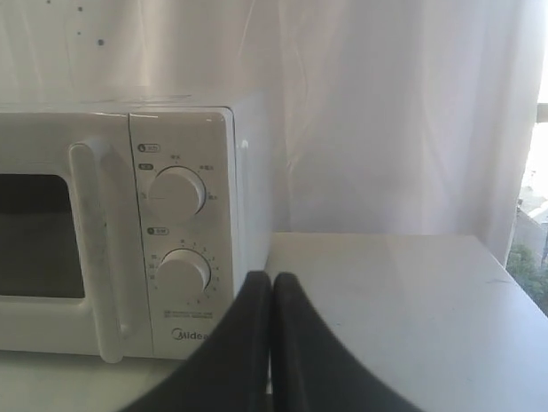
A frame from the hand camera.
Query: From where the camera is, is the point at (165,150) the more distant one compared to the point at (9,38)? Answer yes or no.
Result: no
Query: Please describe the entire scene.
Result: A white microwave with a vertical door handle and two round knobs stands on the left side of a white surface. A pale, translucent curtain hangs behind it, and a bright outdoor area is visible at the right edge. Dark gripper fingers extend into the view from the bottom.
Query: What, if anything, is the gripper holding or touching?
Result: The gripper does not appear to be holding anything.
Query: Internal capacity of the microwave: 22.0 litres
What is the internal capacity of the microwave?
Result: The internal capacity of the microwave is 22.0 litres.
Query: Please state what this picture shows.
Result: The picture shows a white microwave oven on a white surface in front of a pale curtain, with dark gripper fingers in the foreground.
